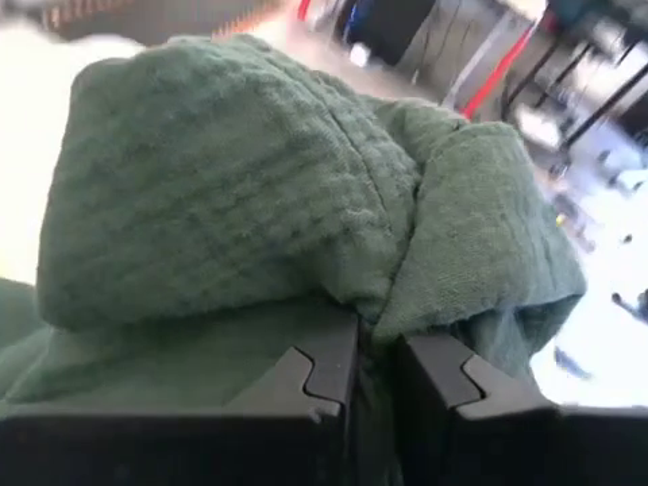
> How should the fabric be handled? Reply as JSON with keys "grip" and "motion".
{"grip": "firm pinch on a fold", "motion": "lift slowly and avoid snagging or dragging"}
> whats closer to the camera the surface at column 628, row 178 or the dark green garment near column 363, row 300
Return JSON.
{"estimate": "dark green garment near column 363, row 300"}
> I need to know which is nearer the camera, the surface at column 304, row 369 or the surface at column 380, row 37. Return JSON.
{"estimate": "surface at column 304, row 369"}
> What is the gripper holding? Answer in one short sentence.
It is holding a piece of green fabric pinched between its jaws.
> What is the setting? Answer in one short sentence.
It looks like a cluttered indoor workspace with equipment blurred in the background.
